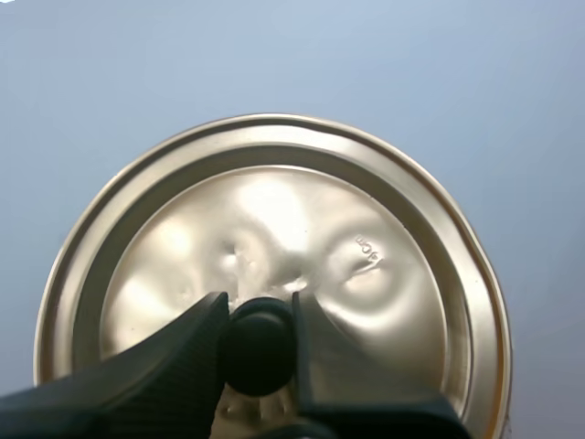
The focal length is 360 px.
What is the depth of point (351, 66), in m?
0.187
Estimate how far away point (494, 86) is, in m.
0.181
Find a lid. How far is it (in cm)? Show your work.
Location: (260, 205)
Opposite edges: (69, 237), (499, 290)
Apparent size = √((499 − 69)² + (290 − 237)²) = 433 px
Physical size ≈ 16.8 cm
Distance from the camera = focal length × physical size ÷ apparent size = 360 × 16.8 ÷ 433 = 14.0 cm
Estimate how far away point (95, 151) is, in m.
0.188
